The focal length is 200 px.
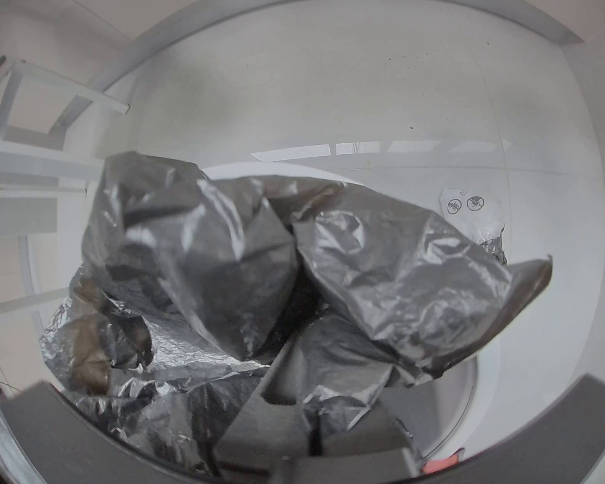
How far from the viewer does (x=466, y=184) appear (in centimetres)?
25.5

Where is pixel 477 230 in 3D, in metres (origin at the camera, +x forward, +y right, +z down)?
(0.205, 0.232, -0.010)

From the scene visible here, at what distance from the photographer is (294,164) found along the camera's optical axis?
31.1 centimetres

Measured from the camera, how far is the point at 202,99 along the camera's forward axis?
1.097 ft

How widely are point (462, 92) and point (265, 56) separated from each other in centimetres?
39.4

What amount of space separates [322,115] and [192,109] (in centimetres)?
29.1

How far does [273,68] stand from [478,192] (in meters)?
0.440

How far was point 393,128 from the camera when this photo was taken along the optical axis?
0.271m

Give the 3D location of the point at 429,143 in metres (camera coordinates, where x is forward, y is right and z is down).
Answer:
(0.261, 0.207, -0.159)

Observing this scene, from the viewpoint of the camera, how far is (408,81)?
9.92 inches

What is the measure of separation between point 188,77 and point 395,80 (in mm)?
461

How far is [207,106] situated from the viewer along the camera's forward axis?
0.334m

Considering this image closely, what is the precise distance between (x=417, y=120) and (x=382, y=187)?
135 mm

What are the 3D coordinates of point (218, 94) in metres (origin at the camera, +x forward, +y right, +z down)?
(0.326, -0.179, -0.302)

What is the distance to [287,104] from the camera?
301 mm

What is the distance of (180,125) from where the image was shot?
351 mm

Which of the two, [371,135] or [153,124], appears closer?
[371,135]

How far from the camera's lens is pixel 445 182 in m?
0.264

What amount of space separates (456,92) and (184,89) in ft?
1.892

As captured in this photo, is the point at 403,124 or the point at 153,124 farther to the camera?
the point at 153,124

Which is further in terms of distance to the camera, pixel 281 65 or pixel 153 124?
pixel 153 124
